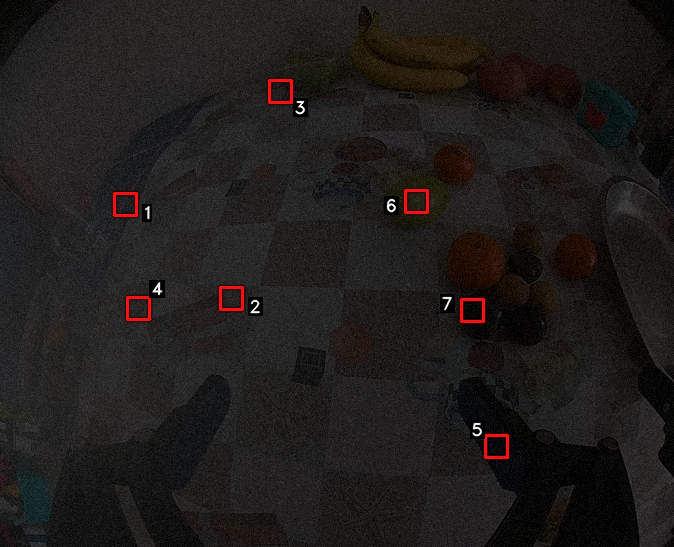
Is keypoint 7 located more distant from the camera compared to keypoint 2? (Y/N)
N.
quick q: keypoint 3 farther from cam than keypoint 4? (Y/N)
Y.
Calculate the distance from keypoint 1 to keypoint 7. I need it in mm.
The actual distance between keypoint 1 and keypoint 7 is close to 475 mm.
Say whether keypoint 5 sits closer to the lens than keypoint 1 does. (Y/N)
Y.
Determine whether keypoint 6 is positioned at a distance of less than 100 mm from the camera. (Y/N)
N.
